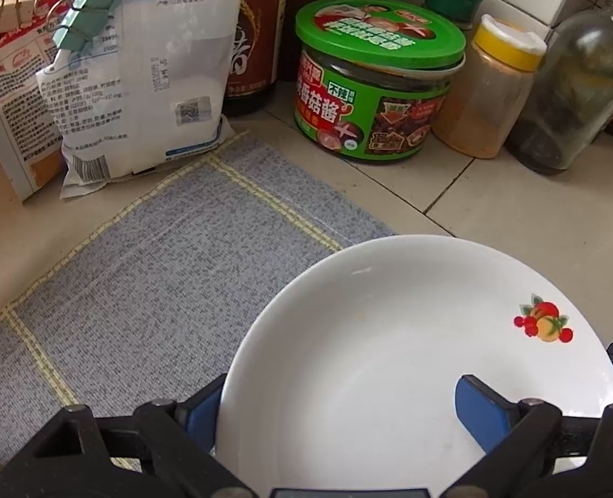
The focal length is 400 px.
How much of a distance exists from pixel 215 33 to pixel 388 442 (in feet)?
0.678

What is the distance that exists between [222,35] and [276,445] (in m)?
0.191

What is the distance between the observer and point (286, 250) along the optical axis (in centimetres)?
19.9

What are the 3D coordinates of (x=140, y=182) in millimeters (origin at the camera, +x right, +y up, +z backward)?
(-97, 40, -217)

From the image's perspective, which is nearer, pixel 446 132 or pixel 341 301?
pixel 341 301

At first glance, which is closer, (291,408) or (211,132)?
(291,408)

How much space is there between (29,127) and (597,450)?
0.274 m

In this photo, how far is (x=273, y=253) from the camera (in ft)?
0.648

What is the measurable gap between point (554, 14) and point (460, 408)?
0.892 ft

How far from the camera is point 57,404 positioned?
0.468 feet

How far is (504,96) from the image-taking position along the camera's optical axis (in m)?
0.229

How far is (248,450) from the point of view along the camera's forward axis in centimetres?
12.0

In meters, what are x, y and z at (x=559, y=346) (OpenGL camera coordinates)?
(0.116, -0.044, -0.155)

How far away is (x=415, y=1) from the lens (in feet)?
0.898

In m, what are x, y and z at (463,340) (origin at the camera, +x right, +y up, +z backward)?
(0.070, -0.040, -0.165)

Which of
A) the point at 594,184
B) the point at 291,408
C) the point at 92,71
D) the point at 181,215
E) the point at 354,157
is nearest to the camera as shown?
the point at 291,408

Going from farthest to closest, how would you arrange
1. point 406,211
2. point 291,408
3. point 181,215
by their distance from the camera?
point 406,211, point 181,215, point 291,408

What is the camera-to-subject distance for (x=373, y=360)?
0.156 metres

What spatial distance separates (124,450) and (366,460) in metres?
0.090

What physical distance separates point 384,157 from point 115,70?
0.164 m

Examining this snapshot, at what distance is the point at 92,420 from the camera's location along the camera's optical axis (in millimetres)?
83

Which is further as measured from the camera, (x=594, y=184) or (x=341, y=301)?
(x=594, y=184)

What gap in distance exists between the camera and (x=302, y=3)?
0.232m
